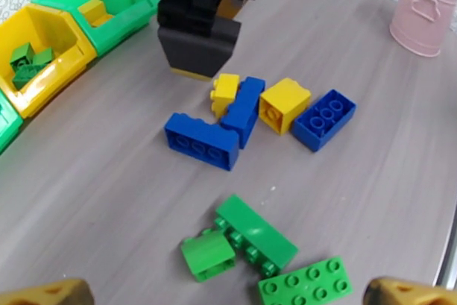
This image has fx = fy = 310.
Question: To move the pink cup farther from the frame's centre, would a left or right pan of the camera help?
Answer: left

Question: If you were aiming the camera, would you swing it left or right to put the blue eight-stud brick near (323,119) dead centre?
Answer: right

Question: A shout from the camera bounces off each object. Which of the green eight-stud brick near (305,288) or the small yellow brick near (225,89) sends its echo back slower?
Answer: the small yellow brick

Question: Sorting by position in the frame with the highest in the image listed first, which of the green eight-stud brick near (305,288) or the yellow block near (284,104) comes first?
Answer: the yellow block

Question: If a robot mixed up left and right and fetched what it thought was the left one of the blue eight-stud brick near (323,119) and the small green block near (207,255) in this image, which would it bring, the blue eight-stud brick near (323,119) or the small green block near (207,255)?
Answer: the blue eight-stud brick

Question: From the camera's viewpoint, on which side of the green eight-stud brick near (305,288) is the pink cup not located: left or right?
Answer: left

